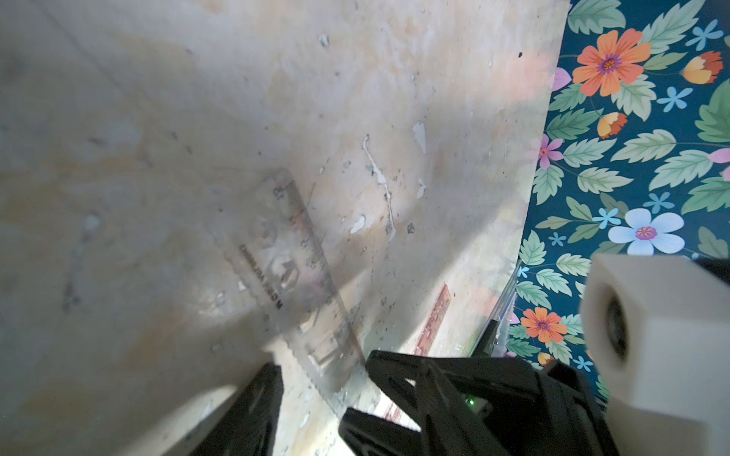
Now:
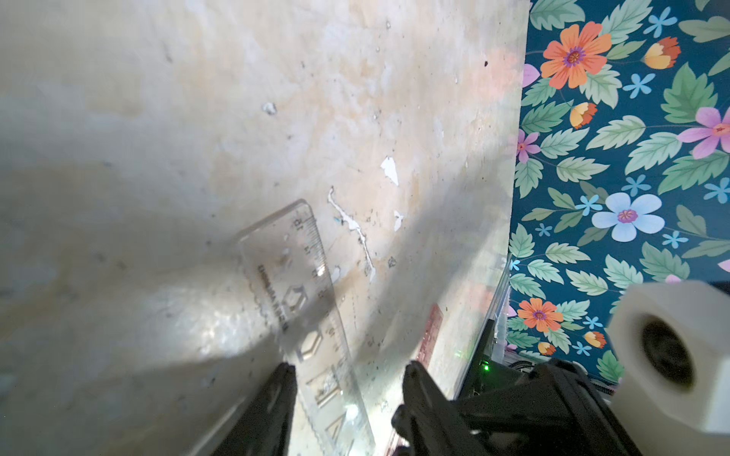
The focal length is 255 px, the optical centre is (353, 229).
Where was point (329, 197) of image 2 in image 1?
[364, 144]
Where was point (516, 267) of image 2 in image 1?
[524, 274]
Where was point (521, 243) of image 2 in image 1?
[532, 250]
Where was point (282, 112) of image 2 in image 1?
[334, 47]
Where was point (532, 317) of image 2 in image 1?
[535, 326]
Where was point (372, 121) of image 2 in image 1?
[409, 80]
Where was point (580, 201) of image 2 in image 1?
[598, 213]
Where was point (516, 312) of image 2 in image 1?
[519, 320]
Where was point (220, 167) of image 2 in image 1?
[277, 83]
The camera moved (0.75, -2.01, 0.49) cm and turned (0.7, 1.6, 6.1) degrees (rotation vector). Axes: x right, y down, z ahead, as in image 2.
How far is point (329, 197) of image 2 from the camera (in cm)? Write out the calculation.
Match in image 1: (364, 144)
Lens distortion: small
Without the rotation = (364, 144) rotated by (-0.7, -1.6, -6.1) degrees = (348, 147)
Disparity in y = 147 - 197 = -50 px
Pixels from centre = 147 - 229 = -82 px
Depth = (focal length × move down - pixels from centre × move ahead) / disparity = (255 × (-2.01) - (-82) × 0.49) / (-50) = (-512.55 - (-40.18)) / (-50) = -472.37 / (-50) = 9.4 cm
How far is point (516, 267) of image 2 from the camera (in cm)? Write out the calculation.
Match in image 1: (524, 274)
Lens distortion: small
Without the rotation = (524, 274) rotated by (-0.7, -1.6, -6.1) degrees = (518, 259)
Disparity in y = 259 - 267 = -8 px, too small to triangulate
Estimated depth ≈ 61.7 cm
